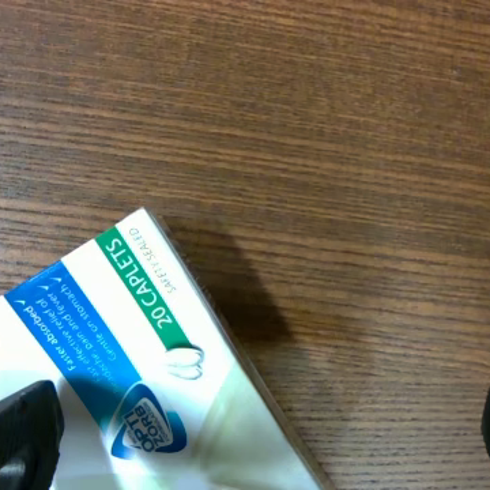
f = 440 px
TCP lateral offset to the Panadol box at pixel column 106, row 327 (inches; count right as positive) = -1.5
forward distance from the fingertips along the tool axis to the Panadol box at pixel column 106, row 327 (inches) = 0.3
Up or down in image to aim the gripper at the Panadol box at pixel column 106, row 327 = up
